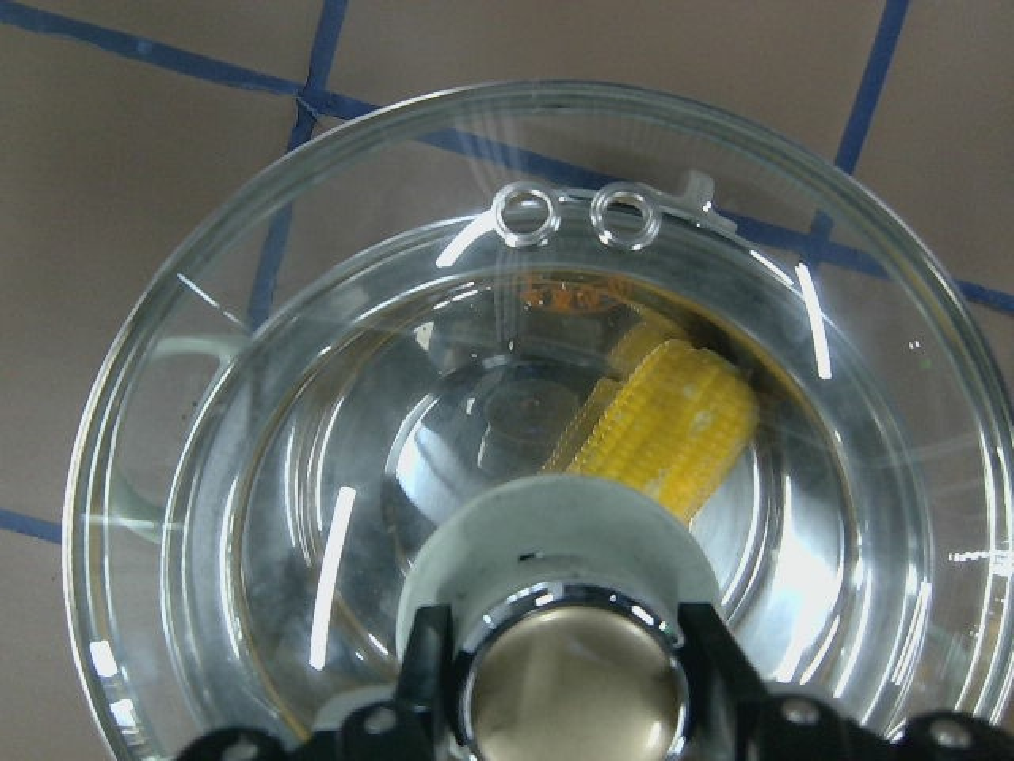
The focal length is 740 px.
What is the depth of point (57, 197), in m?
0.339
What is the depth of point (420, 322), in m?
0.240
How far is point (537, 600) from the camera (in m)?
0.132
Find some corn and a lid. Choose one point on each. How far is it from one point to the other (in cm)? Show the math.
Corn: at (677, 424), depth ≈ 25.5 cm
Lid: at (409, 324), depth ≈ 23.9 cm
Gap across the image ≈ 9.6 cm
Depth gap = 25.5 − 23.9 = 1.6 cm
Total distance = √(gap across the image² + depth gap²) = √(9.6² + 1.6²) = 9.7 cm
